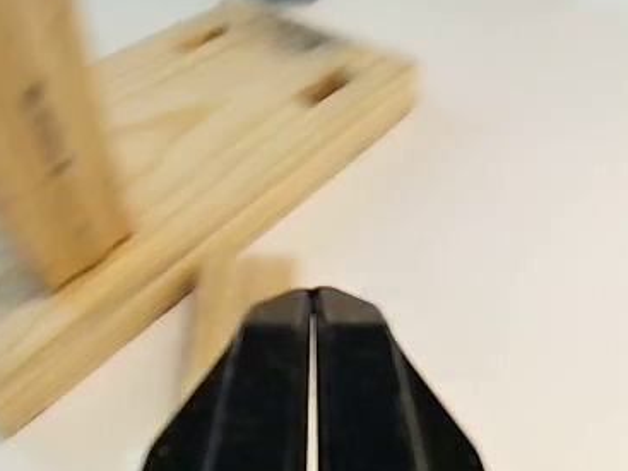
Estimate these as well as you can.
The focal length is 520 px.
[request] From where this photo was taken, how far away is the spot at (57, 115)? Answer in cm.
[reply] 14.6cm.
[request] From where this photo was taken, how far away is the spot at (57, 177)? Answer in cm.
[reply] 15.5cm.
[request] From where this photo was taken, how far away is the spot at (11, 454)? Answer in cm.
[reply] 15.4cm.
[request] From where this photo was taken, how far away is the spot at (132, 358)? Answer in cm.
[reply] 18.2cm.
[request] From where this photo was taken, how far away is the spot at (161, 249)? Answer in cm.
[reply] 19.1cm.
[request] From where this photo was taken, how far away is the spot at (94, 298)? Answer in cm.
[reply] 17.2cm.
